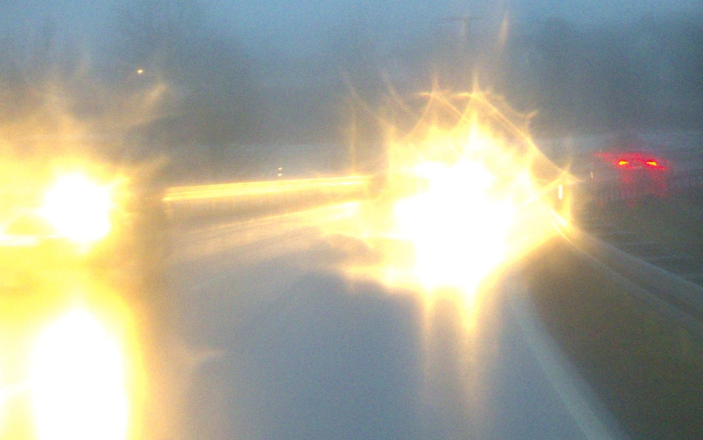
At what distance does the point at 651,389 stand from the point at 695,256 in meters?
1.55

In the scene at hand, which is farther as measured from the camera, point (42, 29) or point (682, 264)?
point (42, 29)

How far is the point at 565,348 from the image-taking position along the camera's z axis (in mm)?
14553

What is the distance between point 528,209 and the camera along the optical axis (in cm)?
2532

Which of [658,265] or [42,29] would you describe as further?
[42,29]

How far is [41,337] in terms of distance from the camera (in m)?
19.4

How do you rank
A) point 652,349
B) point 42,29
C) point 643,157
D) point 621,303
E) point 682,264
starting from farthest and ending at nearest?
point 643,157 > point 42,29 > point 621,303 > point 652,349 > point 682,264

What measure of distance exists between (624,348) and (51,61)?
121 ft

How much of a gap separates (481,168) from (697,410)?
173ft

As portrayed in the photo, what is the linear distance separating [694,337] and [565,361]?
0.97 meters

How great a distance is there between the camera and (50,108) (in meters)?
49.5

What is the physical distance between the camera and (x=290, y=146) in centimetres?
4948

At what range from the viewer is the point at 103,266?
19474mm

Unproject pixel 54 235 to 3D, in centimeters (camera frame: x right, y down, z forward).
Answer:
(-311, 16, 1932)

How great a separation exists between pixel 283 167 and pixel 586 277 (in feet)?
90.7

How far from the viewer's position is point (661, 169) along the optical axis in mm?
79186

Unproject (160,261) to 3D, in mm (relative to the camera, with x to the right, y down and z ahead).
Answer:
(-2132, 461, 20556)

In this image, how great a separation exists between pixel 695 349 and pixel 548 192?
11.3 meters

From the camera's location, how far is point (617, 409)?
37.1 ft

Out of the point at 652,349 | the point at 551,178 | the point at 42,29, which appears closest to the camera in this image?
the point at 652,349

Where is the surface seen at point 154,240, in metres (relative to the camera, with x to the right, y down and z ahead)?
(-2.17, 0.23, 20.35)

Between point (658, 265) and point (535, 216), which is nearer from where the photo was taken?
point (658, 265)

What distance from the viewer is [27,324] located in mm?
19320
